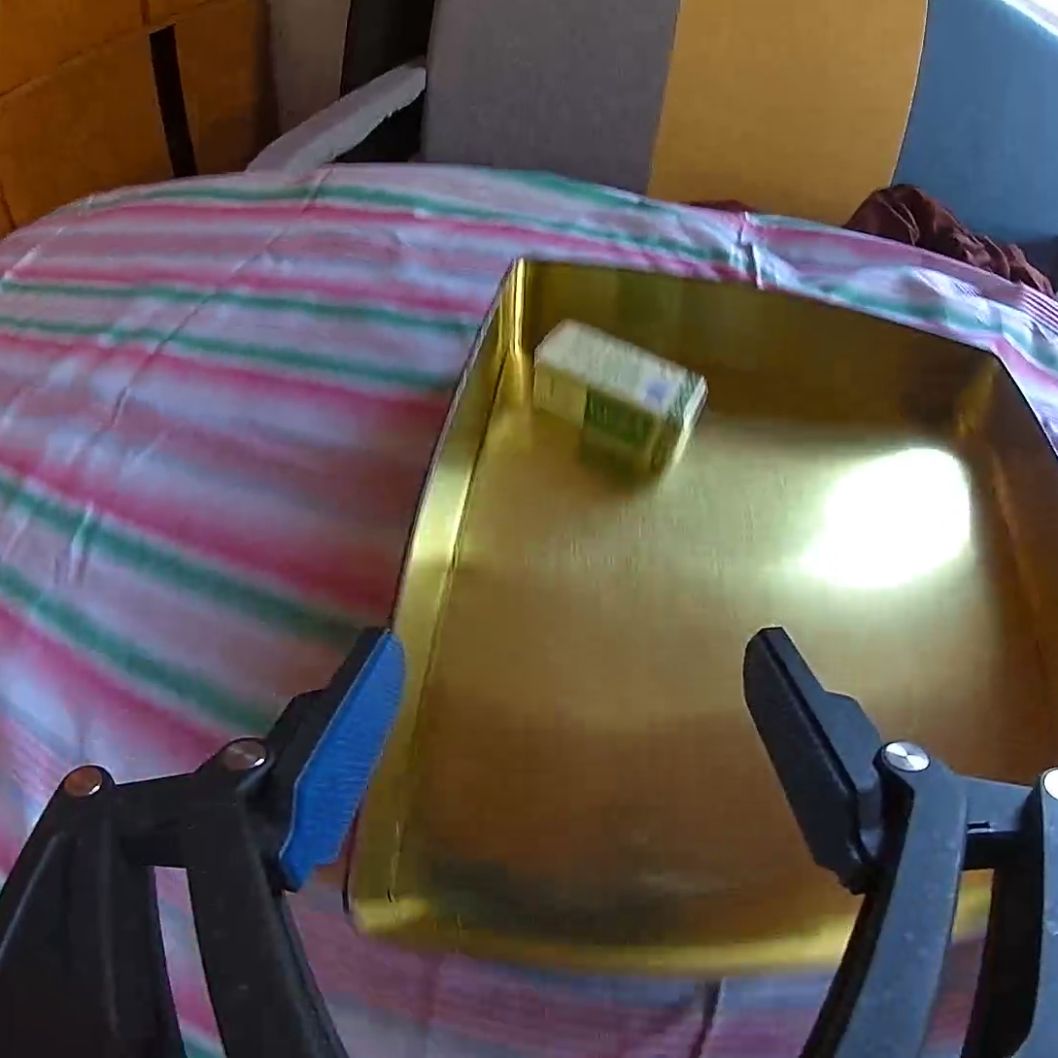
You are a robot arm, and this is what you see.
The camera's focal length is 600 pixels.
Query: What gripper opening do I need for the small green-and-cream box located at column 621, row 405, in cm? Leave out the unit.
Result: 7.4
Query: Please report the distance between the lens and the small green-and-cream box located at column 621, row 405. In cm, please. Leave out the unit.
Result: 24.8
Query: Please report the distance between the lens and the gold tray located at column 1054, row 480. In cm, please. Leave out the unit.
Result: 21.9
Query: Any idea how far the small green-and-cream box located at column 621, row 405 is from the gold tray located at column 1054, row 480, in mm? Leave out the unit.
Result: 216
